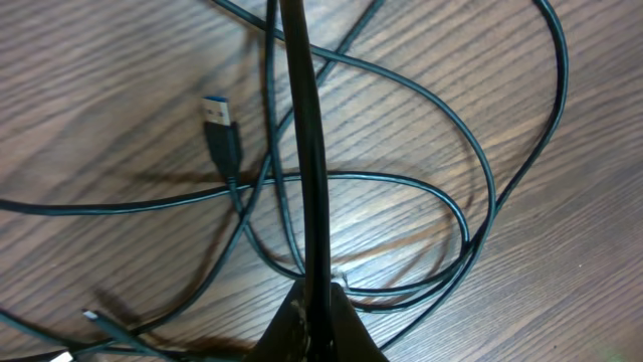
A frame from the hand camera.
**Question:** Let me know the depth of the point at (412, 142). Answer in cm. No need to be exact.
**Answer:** Around 20cm.

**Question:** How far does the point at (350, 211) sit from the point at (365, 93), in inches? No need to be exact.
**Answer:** Around 3in.

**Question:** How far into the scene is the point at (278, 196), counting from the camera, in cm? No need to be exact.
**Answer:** The depth is 19cm.

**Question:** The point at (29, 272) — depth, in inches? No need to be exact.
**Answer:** It's 7in away.

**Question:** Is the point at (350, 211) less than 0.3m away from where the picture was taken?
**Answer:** yep

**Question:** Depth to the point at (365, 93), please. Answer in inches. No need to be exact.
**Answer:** About 7in from the camera.

